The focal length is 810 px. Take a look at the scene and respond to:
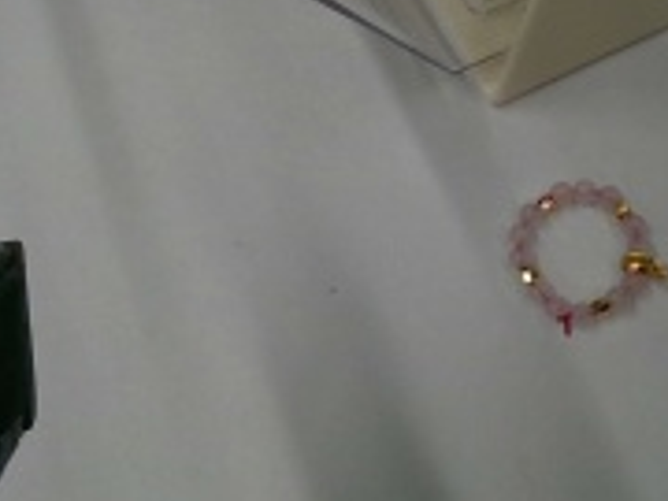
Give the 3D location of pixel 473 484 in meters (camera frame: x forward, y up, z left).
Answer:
(0.146, -0.042, -0.025)

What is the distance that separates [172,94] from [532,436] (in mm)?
107

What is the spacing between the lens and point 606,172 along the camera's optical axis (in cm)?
16.1

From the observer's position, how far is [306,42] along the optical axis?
0.182m

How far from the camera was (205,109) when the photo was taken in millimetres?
180

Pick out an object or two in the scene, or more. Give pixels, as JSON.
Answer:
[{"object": "untouched bead bracelet", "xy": [588, 261]}]

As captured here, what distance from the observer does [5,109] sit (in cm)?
18.9

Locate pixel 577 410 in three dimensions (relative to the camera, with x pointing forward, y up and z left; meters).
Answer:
(0.148, -0.029, -0.044)

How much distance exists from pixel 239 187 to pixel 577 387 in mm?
79

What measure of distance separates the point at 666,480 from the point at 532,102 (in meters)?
0.078

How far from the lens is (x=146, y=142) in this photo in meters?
0.180

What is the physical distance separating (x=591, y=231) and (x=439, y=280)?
0.102 feet

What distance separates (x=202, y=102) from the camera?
0.595 ft

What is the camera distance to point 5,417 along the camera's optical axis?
7.7 cm

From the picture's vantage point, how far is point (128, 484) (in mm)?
156

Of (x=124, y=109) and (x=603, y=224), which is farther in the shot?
(x=124, y=109)

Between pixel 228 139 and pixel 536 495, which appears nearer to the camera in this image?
pixel 536 495
